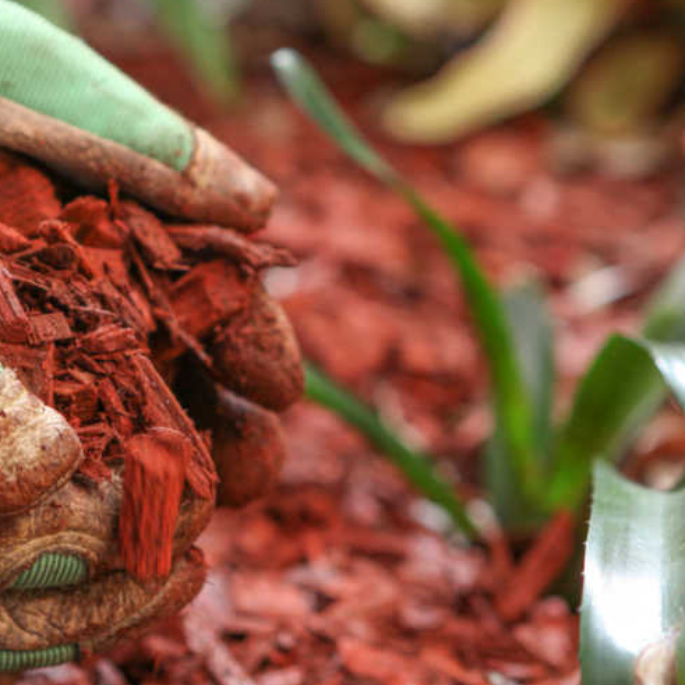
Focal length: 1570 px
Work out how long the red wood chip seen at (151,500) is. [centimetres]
approx. 3.9 centimeters

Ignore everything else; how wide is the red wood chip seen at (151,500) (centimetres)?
approx. 1.5 centimeters

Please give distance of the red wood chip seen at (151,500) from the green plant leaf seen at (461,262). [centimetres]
approx. 21.0 centimeters

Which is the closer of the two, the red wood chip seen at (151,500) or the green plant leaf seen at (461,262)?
the red wood chip

